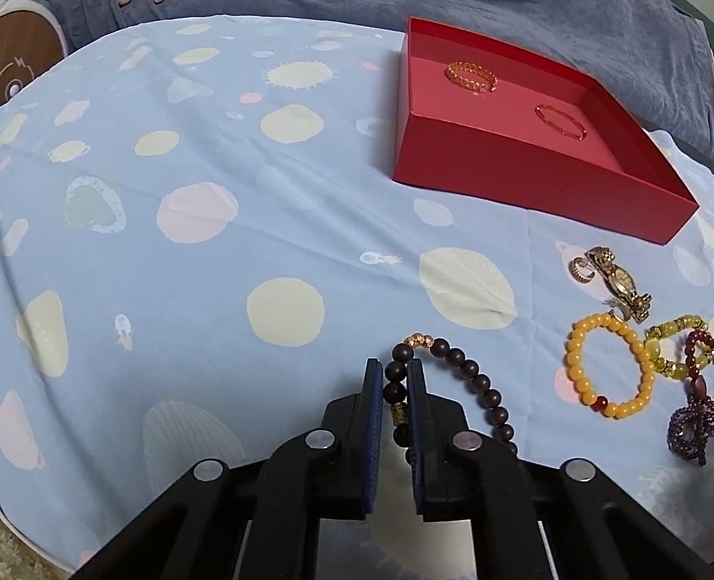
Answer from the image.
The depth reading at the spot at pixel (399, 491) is 12.0 cm.
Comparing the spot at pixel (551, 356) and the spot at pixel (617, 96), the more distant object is the spot at pixel (617, 96).
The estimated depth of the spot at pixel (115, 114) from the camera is 23.3 cm.
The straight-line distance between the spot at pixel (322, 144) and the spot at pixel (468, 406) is 18.2 cm.
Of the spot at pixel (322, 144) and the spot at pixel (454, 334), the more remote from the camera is the spot at pixel (322, 144).
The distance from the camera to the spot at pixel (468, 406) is 14.2 cm.
